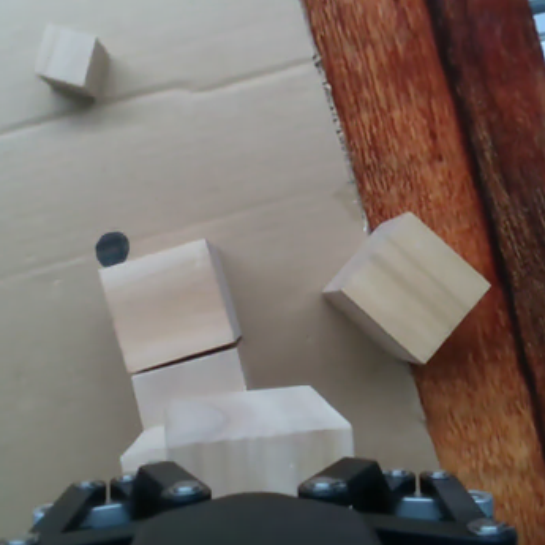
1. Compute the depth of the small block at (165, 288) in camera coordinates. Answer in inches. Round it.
15 in.
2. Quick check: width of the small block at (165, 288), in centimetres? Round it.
6 cm.
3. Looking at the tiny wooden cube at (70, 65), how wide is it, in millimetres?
39 mm.
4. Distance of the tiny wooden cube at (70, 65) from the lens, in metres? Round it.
0.41 m.
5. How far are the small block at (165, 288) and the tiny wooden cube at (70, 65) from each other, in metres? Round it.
0.14 m.
